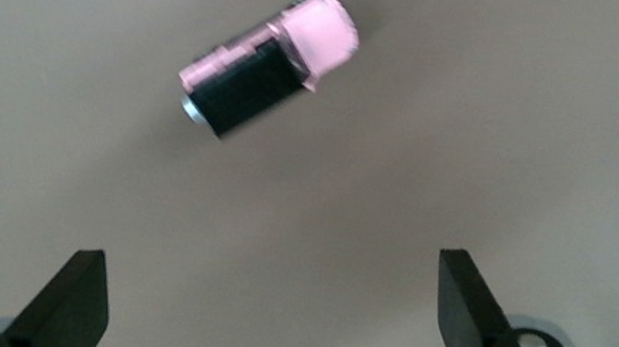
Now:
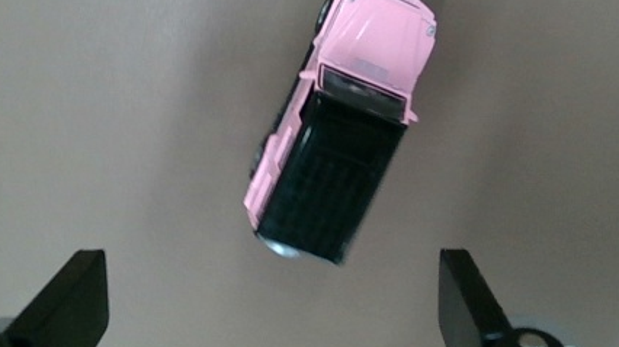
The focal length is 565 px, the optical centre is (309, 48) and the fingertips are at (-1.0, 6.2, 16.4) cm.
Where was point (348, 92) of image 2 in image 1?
[287, 48]
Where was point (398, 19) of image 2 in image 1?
[334, 28]
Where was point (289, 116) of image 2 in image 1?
[243, 41]
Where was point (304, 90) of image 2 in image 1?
[262, 34]
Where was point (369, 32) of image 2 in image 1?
[316, 25]
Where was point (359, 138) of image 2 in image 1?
[285, 75]
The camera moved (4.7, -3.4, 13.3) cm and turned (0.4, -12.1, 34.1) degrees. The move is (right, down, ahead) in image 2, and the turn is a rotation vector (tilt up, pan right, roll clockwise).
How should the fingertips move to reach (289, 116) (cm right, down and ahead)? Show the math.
In image 1: (243, 41)
Lens distortion: small
With the camera's turn undone = (243, 41) rotated by (-0.4, 12.1, -34.1) degrees = (364, 48)
Shift in x = 364 - 289 = 75 px
Pixels from centre = 364 - 309 = 55 px
Depth = (focal length × move right - pixels from centre × move ahead) / shift = (565 × 4.7 - 55 × 13.3) / 75 = (2655.5 - 731.5) / 75 = 1924 / 75 = 25.7 cm
Right of the camera = (x - centre x) × depth / focal length = (289 - 309) × 25.7 / 565 = -0.9 cm
Down from the camera = (y - centre y) × depth / focal length = (116 - 48) × 25.7 / 565 = 3.1 cm
Offset = (right, down, depth) - fingertips = (-0.9, 3.1, 25.7) - (-1.0, 6.2, 16.4) = (0.1, -3.1, 9.3) cm
Between the fingers? no
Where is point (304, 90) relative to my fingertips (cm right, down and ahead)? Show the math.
In image 1: (262, 34)
Lens distortion: small
With the camera's turn undone = (262, 34) rotated by (-0.4, 12.1, -34.1) degrees = (376, 32)
Shift in x = 376 - 304 = 72 px
Pixels from centre = 376 - 309 = 67 px
Depth = (focal length × move right - pixels from centre × move ahead) / shift = (565 × 4.7 - 67 × 13.3) / 72 = (2655.5 - 891.1) / 72 = 1764.4 / 72 = 24.5 cm
Right of the camera = (x - centre x) × depth / focal length = (304 - 309) × 24.5 / 565 = -0.2 cm
Down from the camera = (y - centre y) × depth / focal length = (90 - 48) × 24.5 / 565 = 1.8 cm
Offset = (right, down, depth) - fingertips = (-0.2, 1.8, 24.5) - (-1.0, 6.2, 16.4) = (0.8, -4.4, 8.1) cm
Between the fingers? no
